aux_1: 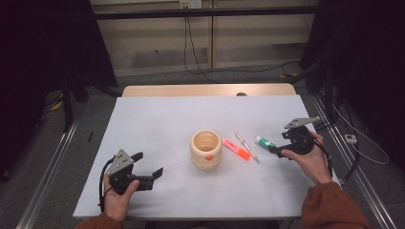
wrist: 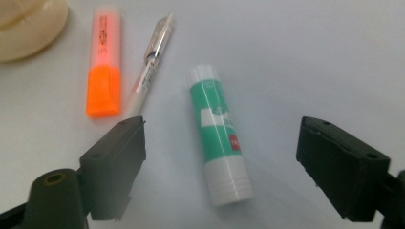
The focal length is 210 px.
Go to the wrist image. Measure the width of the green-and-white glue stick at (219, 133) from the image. 2.2 cm
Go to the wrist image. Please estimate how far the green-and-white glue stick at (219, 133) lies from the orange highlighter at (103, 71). 10.5 cm
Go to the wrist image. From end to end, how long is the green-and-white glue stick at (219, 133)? 9.4 cm
